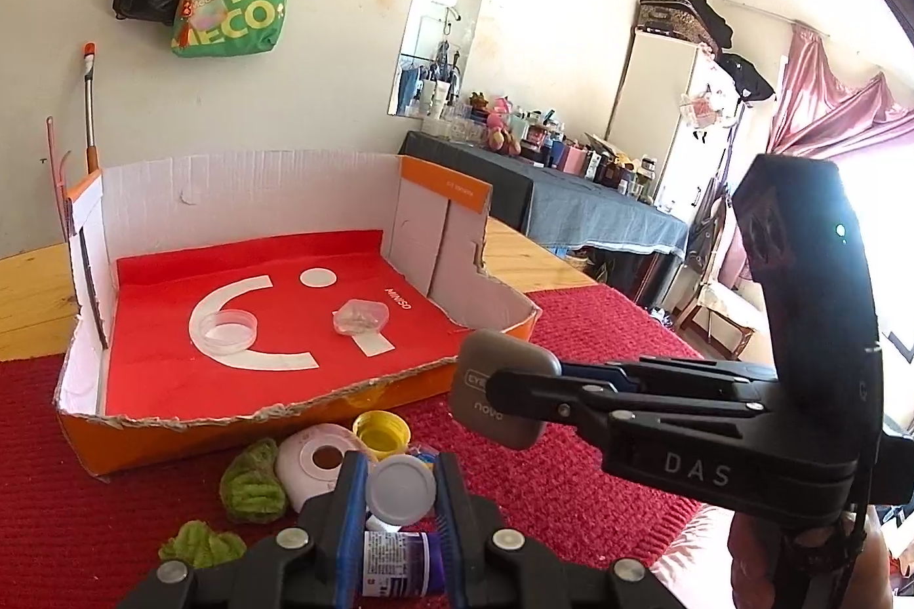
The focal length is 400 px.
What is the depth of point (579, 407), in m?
0.131
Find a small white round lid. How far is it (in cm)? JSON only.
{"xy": [402, 486], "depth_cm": 11.3}
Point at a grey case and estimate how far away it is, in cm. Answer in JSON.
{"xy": [483, 425], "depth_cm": 18.3}
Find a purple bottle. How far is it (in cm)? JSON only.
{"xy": [398, 562], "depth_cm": 13.9}
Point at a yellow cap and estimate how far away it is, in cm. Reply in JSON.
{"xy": [380, 431], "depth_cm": 21.6}
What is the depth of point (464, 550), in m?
0.076
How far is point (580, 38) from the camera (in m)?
1.314
